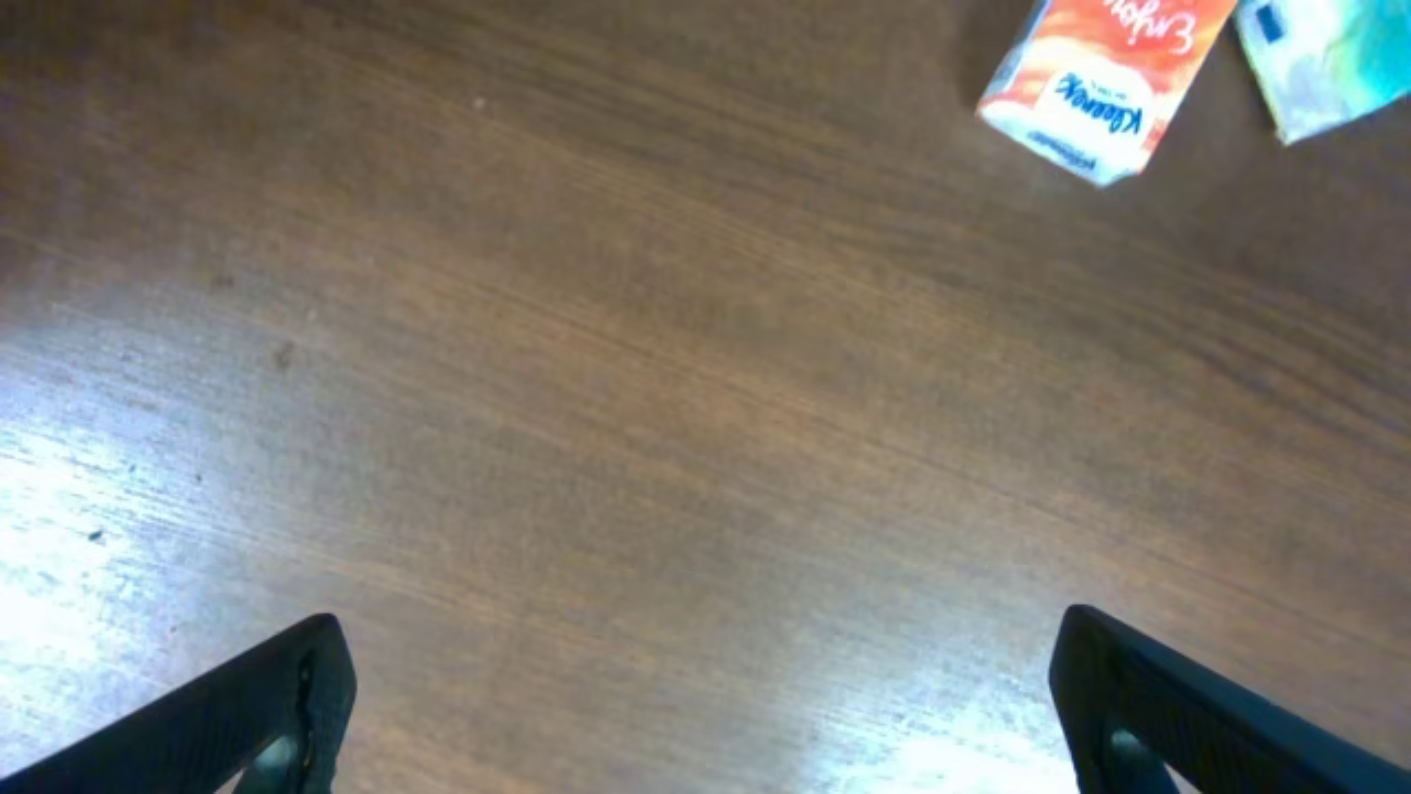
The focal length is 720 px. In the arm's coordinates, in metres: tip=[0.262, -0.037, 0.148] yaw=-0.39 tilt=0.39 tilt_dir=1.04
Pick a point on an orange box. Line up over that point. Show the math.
Orange box: at (1090, 87)
Spot straight below the gripper: (678, 459)
Error right in the image ≈ 0.131 m
Error up in the image ≈ 0.126 m
Image right, in the arm's axes = (cos(yaw), sin(yaw)) = (cos(-0.39), sin(-0.39)) = (0.925, -0.380)
Image up, in the arm's axes = (-sin(yaw), cos(yaw)) = (0.380, 0.925)
Move = error right × image right + error up × image up = 0.131 × (0.925, -0.380) + 0.126 × (0.380, 0.925) = (0.169, 0.067) m
Goal = tip + move = (0.262, -0.037) + (0.169, 0.067) = (0.431, 0.030) m
Length of the move = √(0.169² + 0.067²) = 0.182 m
Lined up before the move (within 0.02 m)? 0.182 ≥ 0.02, so no
